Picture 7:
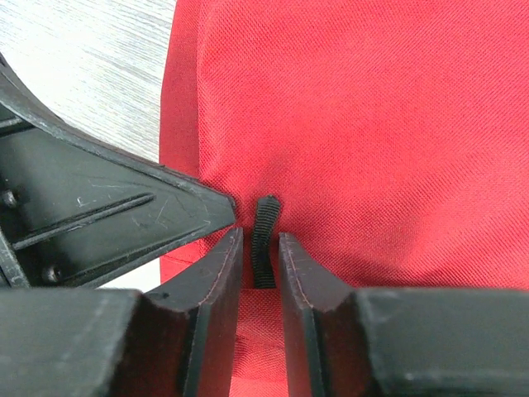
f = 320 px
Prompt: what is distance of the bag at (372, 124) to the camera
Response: 5.8in.

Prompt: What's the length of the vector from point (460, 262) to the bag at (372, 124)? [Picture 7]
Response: 2.9in.

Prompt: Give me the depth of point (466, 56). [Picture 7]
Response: 5.3in.

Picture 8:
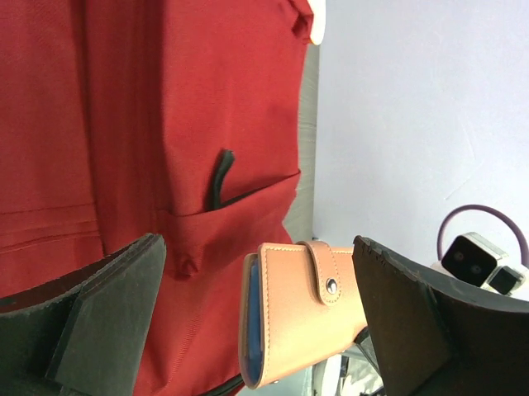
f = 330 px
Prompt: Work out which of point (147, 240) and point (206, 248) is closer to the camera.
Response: Point (147, 240).

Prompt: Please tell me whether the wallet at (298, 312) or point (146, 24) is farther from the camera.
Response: The wallet at (298, 312).

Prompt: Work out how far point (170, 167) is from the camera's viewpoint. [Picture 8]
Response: 6.6in.

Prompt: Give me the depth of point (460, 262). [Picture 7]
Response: 5.6in.

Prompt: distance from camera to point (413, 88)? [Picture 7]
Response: 5.6in.

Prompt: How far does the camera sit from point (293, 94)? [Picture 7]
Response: 6.1in.

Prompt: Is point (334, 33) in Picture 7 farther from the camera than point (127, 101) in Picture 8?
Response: No.

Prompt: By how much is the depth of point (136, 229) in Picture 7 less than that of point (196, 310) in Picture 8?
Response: 3.9in.

